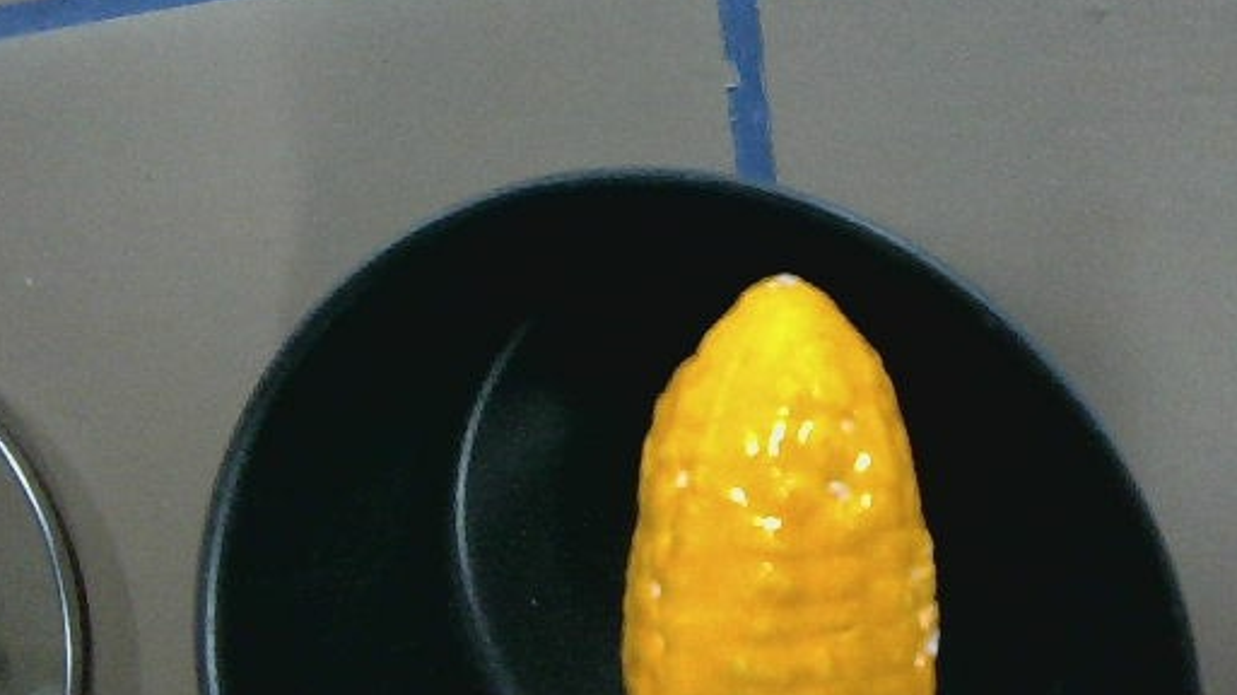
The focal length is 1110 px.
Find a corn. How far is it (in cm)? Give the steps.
Pixel: (782, 546)
Endpoints: (635, 526), (927, 526)
Size in the image = 927 - 635 = 292 px
Physical size ~ 4.5 cm
Depth = focal length * physical size / size in the image = 1110 * 4.5 / 292 = 17.1 cm
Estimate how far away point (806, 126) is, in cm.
26.8
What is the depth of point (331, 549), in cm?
24.6
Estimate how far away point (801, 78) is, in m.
0.269
